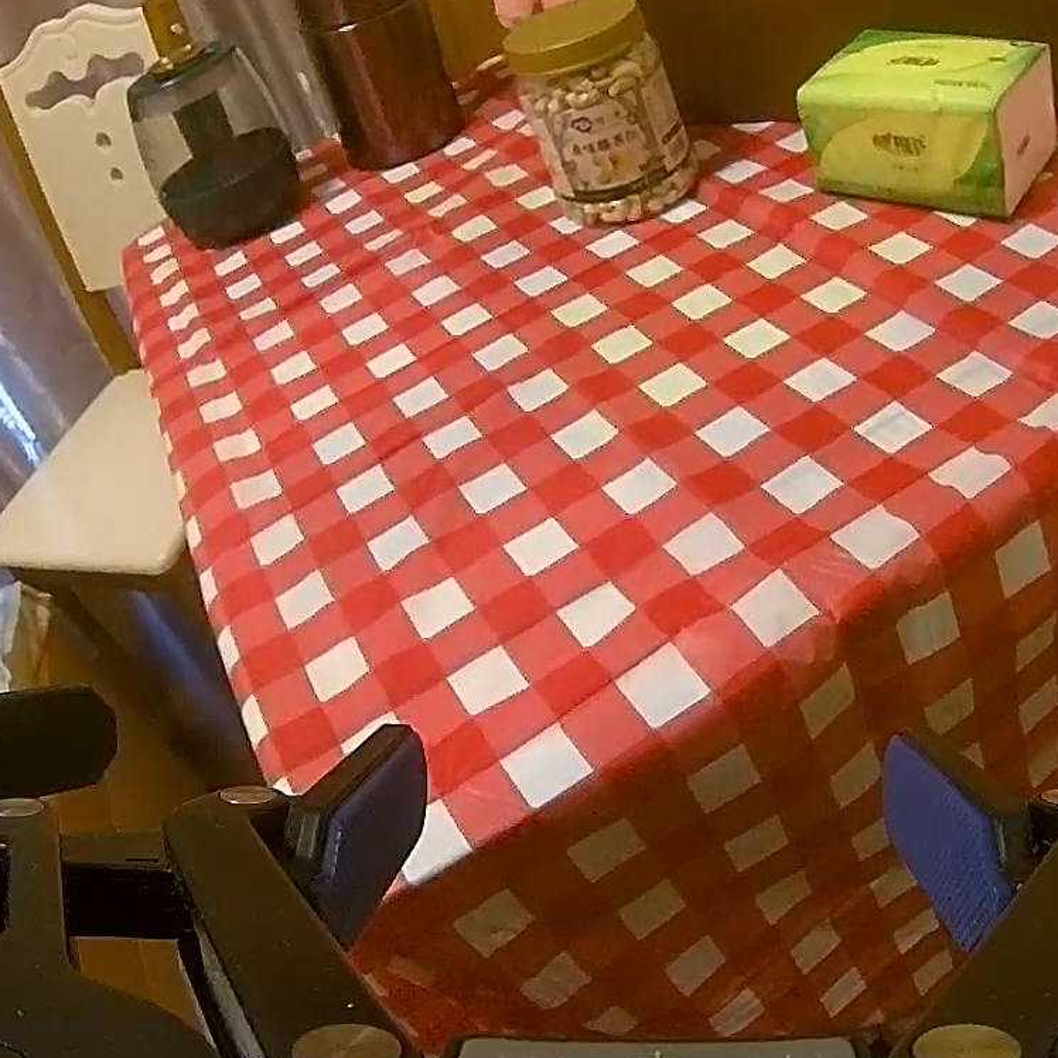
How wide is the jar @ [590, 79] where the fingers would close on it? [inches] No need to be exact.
4 inches

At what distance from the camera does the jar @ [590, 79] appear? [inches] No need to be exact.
25 inches

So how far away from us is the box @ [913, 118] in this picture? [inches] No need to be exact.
23 inches

